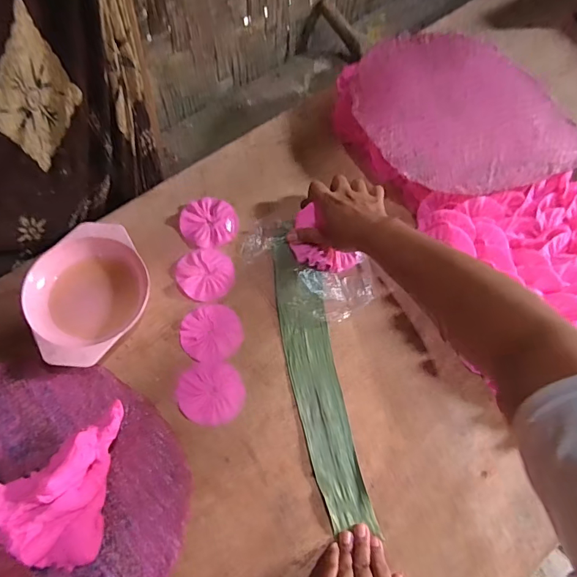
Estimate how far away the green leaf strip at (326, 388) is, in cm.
51.2
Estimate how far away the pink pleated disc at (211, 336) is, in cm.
52.6
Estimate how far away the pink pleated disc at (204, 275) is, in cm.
56.6
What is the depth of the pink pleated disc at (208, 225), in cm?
59.6
